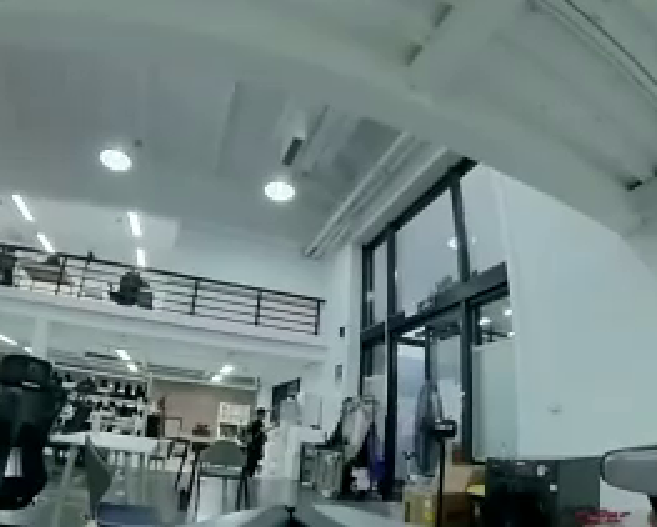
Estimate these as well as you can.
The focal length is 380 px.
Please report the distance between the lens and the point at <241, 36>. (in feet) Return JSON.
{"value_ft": 4.4}
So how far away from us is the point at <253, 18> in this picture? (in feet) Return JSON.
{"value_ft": 4.6}
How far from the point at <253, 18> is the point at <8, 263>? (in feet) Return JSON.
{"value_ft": 22.0}
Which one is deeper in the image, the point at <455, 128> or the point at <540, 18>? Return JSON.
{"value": "point at <455, 128>"}
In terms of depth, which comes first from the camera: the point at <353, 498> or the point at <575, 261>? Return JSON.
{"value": "point at <575, 261>"}
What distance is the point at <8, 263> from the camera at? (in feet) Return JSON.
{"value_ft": 17.6}
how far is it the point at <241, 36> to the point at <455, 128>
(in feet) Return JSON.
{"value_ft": 3.4}
